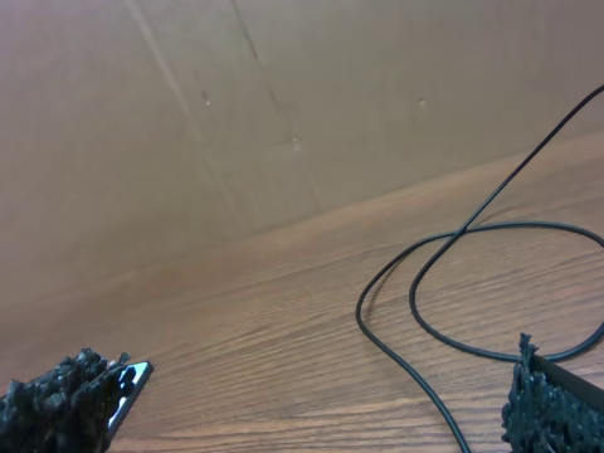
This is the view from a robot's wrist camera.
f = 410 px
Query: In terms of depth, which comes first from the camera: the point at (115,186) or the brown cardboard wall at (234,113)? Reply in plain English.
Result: Between the brown cardboard wall at (234,113) and the point at (115,186), the nearer to the camera turns out to be the brown cardboard wall at (234,113).
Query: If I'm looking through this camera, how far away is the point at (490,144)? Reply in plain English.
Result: The point at (490,144) appears at a camera distance of 56.6 centimetres.
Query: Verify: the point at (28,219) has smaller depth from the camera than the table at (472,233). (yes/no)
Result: no
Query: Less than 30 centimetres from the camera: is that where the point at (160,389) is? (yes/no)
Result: no
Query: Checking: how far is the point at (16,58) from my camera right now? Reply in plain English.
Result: The picture puts the point at (16,58) at a depth of 64.1 centimetres.
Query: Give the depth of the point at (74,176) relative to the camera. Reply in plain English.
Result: The point at (74,176) sits 72.3 centimetres from the camera.
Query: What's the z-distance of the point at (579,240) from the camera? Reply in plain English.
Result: The camera sees the point at (579,240) at a depth of 36.0 centimetres.
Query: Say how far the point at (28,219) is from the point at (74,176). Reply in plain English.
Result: The vector from the point at (28,219) to the point at (74,176) has a length of 15.6 centimetres.
